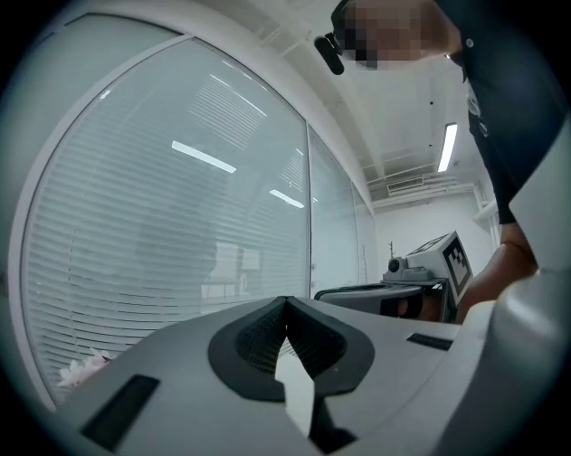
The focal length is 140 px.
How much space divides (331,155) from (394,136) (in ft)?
5.72

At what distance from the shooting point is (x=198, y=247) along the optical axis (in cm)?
35.5

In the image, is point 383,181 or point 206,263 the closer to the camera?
point 206,263

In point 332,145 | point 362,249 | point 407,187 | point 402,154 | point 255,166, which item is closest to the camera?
point 255,166

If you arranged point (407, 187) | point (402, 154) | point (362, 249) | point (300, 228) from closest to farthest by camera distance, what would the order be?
point (300, 228), point (362, 249), point (402, 154), point (407, 187)

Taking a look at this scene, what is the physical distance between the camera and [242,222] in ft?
1.56

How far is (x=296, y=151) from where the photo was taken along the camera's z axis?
2.619 feet

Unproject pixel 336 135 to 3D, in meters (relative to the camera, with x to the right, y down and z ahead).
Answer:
(0.693, -1.275, 1.604)

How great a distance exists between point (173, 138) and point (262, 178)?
36.6cm

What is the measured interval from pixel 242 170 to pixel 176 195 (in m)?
0.26

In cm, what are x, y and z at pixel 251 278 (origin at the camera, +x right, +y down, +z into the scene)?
(-12.5, 18.3, 46.9)

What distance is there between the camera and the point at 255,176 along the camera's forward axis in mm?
541

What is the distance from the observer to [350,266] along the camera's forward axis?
3.929 ft

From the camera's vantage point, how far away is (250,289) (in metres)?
0.46

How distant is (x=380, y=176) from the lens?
2.64 m

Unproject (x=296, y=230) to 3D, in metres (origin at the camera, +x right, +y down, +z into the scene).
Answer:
(0.055, 0.011, 0.682)

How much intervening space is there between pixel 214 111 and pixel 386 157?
3042 mm

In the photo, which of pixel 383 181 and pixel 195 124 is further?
pixel 383 181

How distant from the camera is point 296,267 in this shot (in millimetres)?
643

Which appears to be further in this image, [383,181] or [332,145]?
[383,181]

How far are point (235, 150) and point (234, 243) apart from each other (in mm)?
363

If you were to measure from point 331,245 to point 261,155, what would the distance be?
0.73m

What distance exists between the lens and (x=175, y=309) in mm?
275
